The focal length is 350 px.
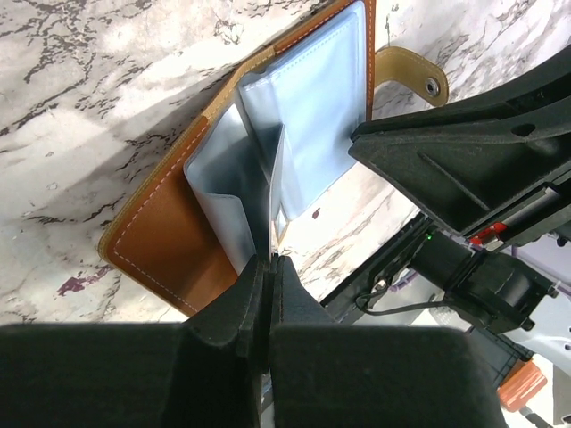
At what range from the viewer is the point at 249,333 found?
0.074m

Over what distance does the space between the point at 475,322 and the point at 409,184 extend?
28.2 centimetres

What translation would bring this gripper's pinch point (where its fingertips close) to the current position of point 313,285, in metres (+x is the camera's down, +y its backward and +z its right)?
(0.042, -0.168, 0.029)

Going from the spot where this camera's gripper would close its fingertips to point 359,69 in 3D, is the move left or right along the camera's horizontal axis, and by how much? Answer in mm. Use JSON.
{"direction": "right", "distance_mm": 42}

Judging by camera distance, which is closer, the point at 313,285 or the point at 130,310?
the point at 130,310

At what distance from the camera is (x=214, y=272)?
162 mm

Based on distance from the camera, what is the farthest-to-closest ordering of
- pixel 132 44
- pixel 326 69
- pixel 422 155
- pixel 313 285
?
pixel 313 285 > pixel 422 155 > pixel 326 69 > pixel 132 44

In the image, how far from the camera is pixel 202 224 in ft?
0.478

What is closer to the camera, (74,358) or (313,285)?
(74,358)

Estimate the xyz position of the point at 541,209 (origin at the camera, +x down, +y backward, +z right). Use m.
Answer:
(-0.005, -0.177, 0.129)

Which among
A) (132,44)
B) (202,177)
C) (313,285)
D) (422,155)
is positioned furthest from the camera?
(313,285)

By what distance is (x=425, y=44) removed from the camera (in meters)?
0.219

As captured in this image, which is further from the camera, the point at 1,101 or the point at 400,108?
the point at 400,108

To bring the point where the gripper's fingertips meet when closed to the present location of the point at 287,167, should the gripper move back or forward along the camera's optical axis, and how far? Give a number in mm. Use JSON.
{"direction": "forward", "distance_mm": 24}

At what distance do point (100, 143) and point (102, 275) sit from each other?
6.0 centimetres

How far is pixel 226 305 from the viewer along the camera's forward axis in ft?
0.298

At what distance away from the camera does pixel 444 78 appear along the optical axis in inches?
6.82

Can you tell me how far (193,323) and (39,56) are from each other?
81mm

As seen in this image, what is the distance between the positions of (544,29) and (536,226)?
0.305 m

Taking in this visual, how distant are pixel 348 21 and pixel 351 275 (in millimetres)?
290

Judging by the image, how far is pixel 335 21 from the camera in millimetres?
145

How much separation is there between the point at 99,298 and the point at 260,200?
0.272 feet

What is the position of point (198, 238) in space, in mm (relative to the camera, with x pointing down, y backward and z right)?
(8, -147, -38)

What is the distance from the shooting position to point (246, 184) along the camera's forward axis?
151mm

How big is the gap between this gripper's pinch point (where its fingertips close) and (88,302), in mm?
82

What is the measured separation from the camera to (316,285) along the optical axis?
32.2 cm

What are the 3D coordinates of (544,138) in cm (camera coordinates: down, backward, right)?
(-3.6, -15.6, 11.6)
